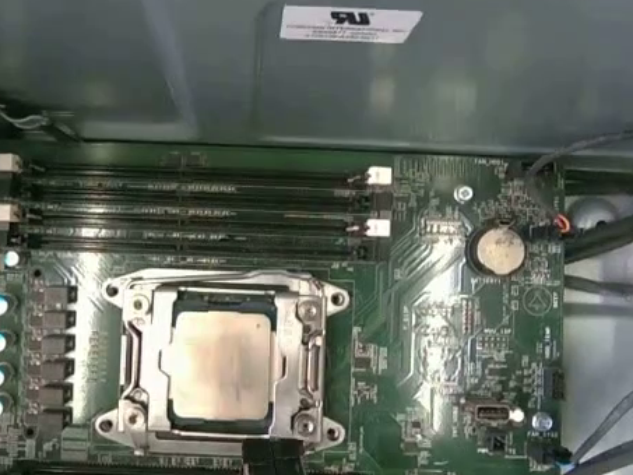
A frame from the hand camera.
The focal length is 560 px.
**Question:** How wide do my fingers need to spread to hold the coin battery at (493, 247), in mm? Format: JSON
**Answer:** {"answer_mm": 23}

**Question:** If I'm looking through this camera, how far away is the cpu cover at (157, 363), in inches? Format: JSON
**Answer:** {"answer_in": 8.8}

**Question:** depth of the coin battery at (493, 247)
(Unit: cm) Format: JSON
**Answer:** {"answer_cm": 22.7}

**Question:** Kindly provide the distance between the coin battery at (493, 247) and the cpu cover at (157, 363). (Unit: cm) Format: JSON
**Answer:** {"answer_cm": 14.5}

